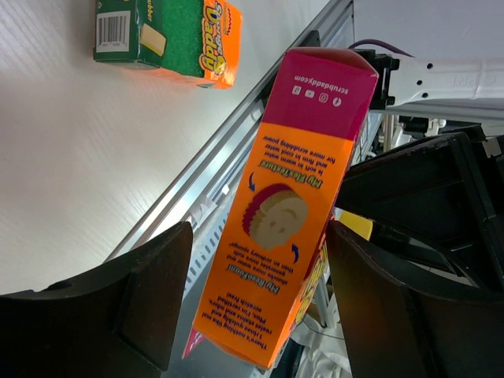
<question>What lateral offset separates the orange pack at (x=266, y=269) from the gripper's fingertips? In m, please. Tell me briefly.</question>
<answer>For the orange pack at (x=266, y=269): 0.004 metres to the right.</answer>
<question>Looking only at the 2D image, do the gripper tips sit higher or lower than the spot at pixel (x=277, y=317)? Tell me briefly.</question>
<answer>In the 2D image, the gripper tips appear higher than the spot at pixel (x=277, y=317).</answer>
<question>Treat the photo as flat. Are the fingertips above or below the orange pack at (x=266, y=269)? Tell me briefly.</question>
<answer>In the photo, the fingertips are above the orange pack at (x=266, y=269).</answer>
